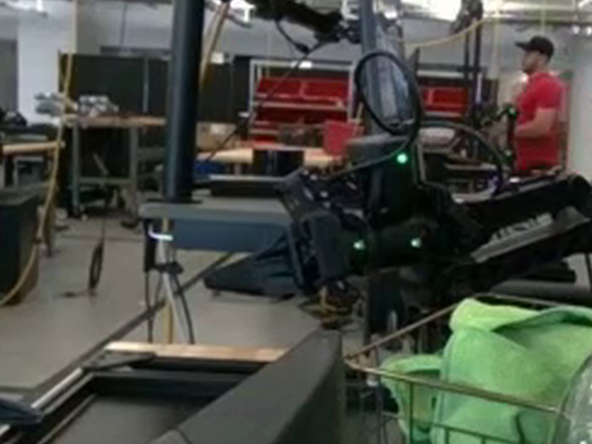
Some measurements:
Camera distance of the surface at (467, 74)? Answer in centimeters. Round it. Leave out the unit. 534
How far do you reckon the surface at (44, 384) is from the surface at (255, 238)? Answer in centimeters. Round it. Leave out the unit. 264
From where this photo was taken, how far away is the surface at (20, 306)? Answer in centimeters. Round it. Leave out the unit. 476
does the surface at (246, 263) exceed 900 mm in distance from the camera No.
